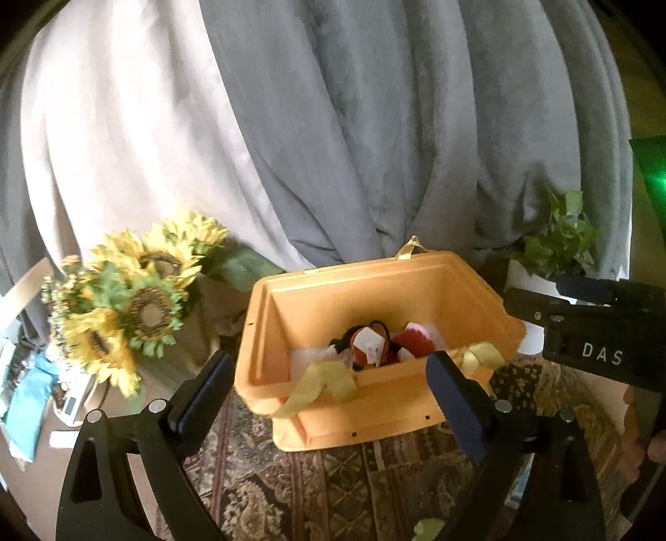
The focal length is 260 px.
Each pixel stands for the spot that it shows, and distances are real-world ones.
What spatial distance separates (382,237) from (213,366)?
34.7 cm

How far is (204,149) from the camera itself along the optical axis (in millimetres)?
280

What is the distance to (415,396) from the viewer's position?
9.60 inches

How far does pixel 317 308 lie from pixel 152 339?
0.760ft

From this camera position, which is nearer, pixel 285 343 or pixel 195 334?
pixel 195 334

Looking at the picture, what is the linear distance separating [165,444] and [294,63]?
1.111 ft

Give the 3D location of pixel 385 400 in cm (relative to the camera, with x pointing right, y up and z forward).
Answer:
(5.6, -12.1, 23.9)

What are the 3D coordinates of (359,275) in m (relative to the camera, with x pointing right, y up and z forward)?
(0.040, 0.010, 0.350)

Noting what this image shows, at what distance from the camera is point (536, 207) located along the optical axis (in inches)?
13.31

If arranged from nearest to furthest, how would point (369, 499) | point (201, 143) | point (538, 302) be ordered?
point (538, 302) → point (369, 499) → point (201, 143)

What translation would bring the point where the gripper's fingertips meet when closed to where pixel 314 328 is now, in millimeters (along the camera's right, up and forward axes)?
(-25, -35, 255)

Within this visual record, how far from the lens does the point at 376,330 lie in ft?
0.909

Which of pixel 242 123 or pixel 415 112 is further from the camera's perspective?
pixel 242 123

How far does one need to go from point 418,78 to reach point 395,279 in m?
0.295

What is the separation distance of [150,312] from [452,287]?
37.3 centimetres

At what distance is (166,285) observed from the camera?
0.198 m

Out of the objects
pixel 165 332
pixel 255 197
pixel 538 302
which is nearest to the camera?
pixel 538 302

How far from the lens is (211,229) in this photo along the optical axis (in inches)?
10.68

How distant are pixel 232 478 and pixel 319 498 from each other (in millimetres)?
112

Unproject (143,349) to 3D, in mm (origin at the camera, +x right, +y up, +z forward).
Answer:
(-163, -59, 175)

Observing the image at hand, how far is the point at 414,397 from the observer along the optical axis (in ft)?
0.805

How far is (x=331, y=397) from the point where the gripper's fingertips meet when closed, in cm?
8.6

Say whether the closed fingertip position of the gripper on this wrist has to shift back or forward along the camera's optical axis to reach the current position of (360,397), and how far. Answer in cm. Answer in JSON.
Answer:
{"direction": "forward", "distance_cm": 7.2}

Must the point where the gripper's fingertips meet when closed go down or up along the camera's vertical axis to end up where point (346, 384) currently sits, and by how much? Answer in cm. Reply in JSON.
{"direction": "down", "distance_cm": 4.5}

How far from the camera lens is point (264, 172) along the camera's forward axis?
377mm

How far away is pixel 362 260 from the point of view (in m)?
0.398

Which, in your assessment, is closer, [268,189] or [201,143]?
[201,143]
